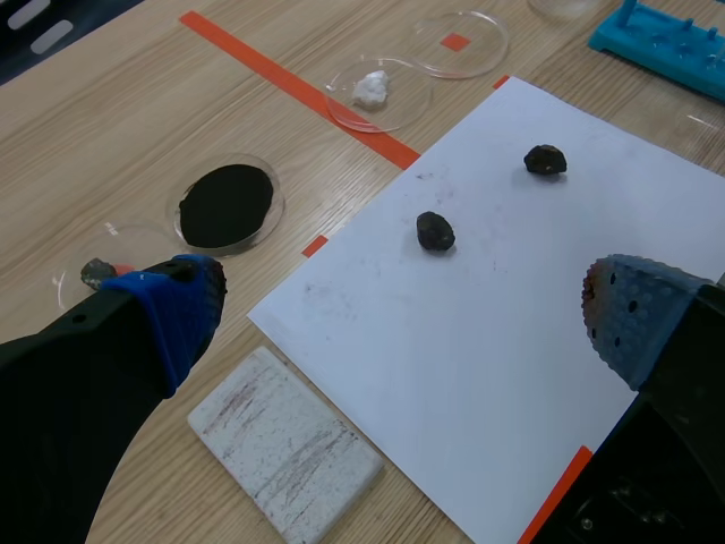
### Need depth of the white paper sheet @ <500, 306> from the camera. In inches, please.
11.4 inches.

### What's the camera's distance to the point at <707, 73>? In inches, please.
13.7 inches.

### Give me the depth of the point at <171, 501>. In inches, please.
9.9 inches.

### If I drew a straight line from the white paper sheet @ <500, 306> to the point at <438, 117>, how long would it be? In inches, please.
7.0 inches.

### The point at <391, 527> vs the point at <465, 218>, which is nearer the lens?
The point at <391, 527>.

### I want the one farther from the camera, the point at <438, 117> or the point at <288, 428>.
The point at <438, 117>.

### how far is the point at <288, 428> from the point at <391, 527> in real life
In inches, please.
3.0 inches.

